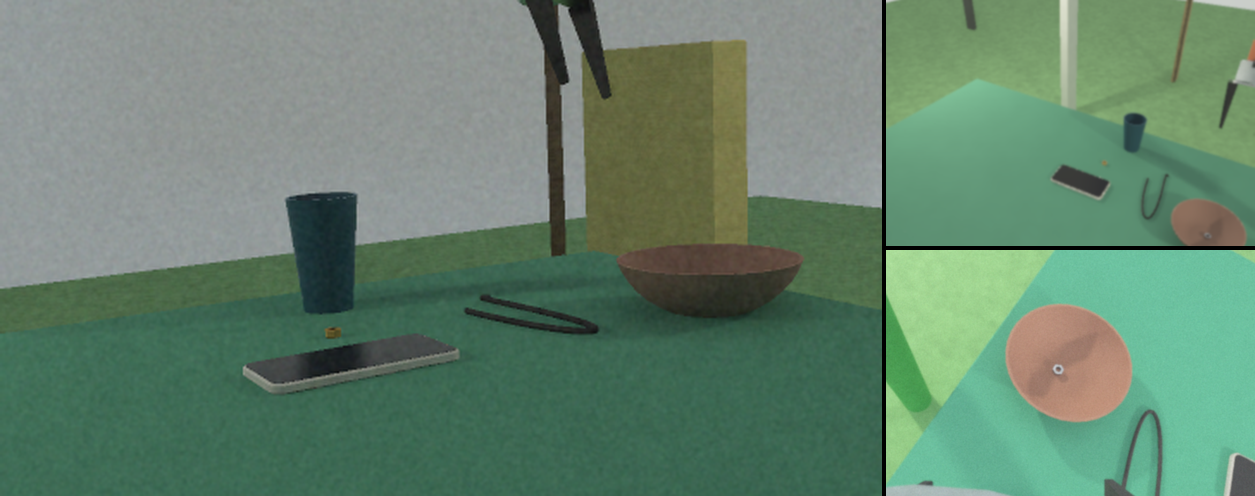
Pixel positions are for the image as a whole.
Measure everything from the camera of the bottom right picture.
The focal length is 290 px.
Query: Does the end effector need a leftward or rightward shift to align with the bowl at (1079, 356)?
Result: The bowl at (1079, 356)? right.
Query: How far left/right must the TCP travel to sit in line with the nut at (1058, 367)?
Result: Looks like 3.3cm right.
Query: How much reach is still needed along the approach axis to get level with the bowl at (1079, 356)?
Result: 26.0cm in the pointing direction.
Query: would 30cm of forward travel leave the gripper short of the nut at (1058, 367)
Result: no
